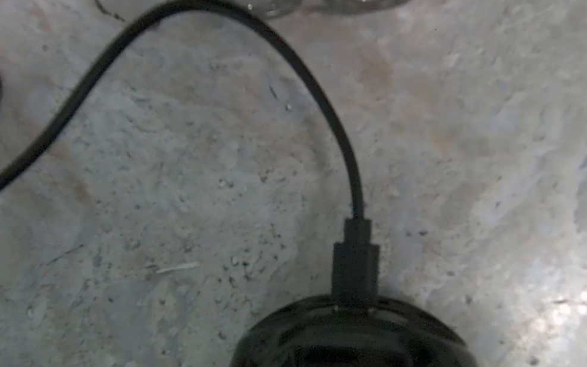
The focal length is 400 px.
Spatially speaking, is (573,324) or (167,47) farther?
(167,47)

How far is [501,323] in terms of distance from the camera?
89mm

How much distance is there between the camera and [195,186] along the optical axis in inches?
4.19

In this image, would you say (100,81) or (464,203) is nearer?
(464,203)

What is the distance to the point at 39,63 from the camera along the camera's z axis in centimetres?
11.6

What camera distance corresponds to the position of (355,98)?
0.321ft

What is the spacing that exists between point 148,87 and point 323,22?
0.047 metres

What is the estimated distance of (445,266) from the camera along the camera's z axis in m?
0.093

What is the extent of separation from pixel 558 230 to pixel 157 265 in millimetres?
101

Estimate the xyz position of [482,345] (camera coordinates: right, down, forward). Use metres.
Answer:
(0.046, 0.037, 0.090)

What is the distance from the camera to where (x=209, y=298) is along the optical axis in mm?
106

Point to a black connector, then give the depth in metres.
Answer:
(355, 263), 0.086 metres

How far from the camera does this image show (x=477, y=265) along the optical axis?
0.091 m

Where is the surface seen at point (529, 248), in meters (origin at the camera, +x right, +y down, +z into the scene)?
(0.056, 0.015, 0.089)

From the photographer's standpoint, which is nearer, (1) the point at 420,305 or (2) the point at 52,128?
(1) the point at 420,305

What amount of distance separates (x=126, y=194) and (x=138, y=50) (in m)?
0.035

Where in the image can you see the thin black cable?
(134, 33)

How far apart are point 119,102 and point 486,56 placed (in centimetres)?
9.1

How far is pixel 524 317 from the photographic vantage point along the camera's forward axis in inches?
3.48
